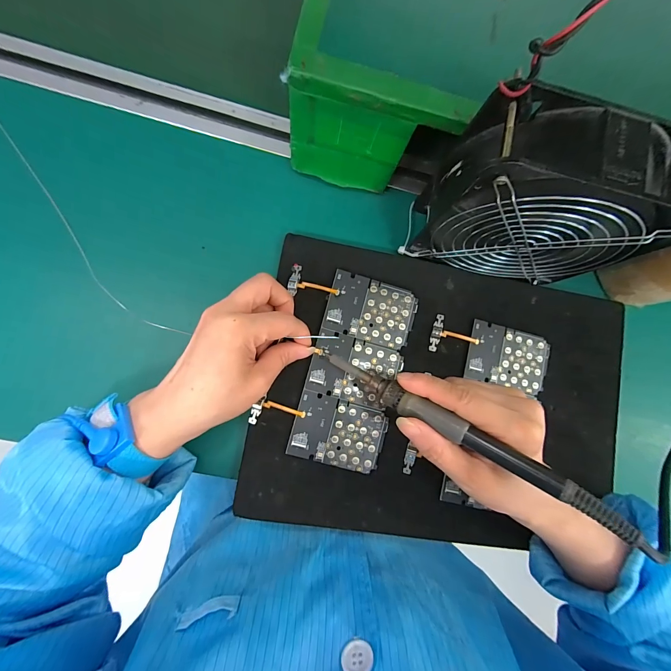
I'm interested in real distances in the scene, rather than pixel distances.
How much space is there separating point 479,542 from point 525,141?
1.054 ft

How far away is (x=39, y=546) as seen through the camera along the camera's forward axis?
0.619ft

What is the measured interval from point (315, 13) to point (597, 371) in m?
0.383

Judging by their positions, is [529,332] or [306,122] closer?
[306,122]

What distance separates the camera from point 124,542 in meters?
0.217

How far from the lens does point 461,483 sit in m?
0.204

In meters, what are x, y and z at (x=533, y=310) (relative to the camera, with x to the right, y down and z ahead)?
(0.196, -0.025, 0.312)

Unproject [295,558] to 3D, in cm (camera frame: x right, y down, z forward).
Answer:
(-3.3, 18.4, 26.0)

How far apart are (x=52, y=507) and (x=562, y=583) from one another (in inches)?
14.06

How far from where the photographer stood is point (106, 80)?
0.292m

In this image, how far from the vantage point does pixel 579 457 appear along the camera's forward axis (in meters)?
0.301

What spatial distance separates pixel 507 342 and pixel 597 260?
94 millimetres

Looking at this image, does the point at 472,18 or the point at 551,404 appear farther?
the point at 551,404

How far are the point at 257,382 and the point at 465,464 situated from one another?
0.150 metres

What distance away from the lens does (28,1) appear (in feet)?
1.369

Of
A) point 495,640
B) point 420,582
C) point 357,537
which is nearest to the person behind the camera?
point 495,640

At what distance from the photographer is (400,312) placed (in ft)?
0.952

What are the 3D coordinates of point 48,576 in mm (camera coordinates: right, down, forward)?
(-177, 149, 195)

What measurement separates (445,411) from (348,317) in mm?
118

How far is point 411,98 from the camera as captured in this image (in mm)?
206

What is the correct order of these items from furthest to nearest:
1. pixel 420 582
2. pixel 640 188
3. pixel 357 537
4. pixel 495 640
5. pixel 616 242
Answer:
1. pixel 357 537
2. pixel 420 582
3. pixel 495 640
4. pixel 616 242
5. pixel 640 188

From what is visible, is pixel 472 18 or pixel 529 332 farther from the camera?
pixel 529 332

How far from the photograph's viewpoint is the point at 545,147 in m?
0.185
